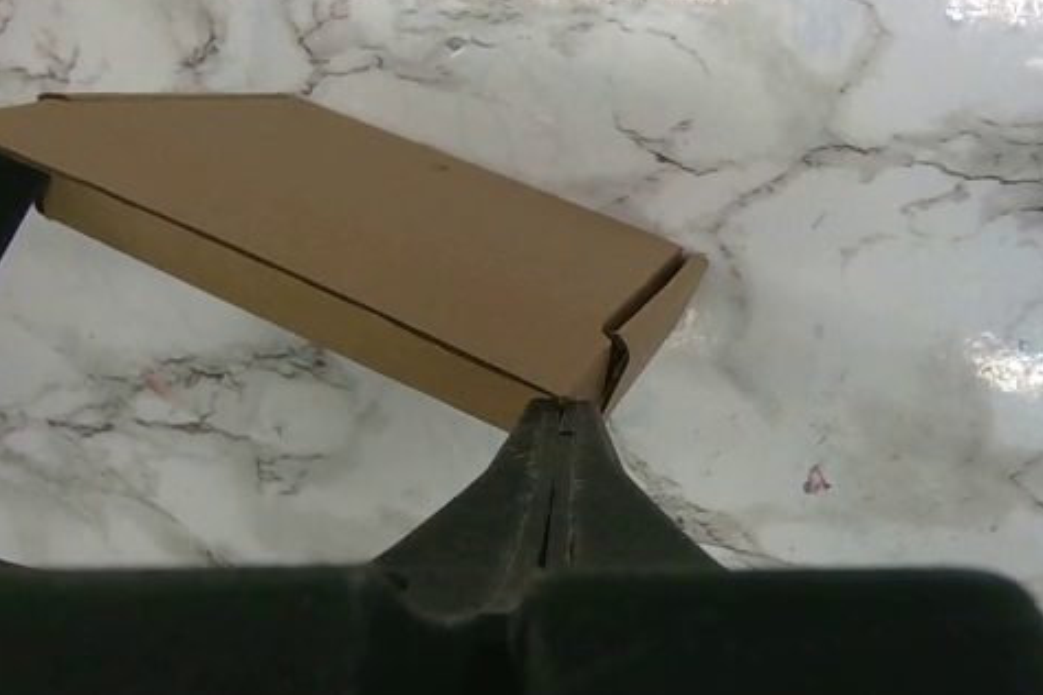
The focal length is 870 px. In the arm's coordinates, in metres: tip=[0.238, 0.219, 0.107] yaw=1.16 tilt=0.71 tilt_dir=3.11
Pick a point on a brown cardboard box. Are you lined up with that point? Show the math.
Brown cardboard box: at (474, 287)
Going straight down, the gripper lands at: (606, 381)
Gap right in the picture ≈ -0.025 m
Gap up in the picture ≈ 0.018 m
Picture right, in the arm's axes = (cos(yaw), sin(yaw)) = (cos(1.16), sin(1.16)) = (0.399, 0.917)
Picture up, in the arm's axes = (-sin(yaw), cos(yaw)) = (-0.917, 0.399)
Move = gap right × picture right + gap up × picture up = -0.025 × (0.399, 0.917) + 0.018 × (-0.917, 0.399) = (-0.026, -0.016) m
New position = tip + move = (0.238, 0.219) + (-0.026, -0.016) = (0.212, 0.203) m
Length of the move = √((-0.026)² + (-0.016)²) = 0.031 m
Lined up (within 0.02 m)? 0.031 ≥ 0.02, so no
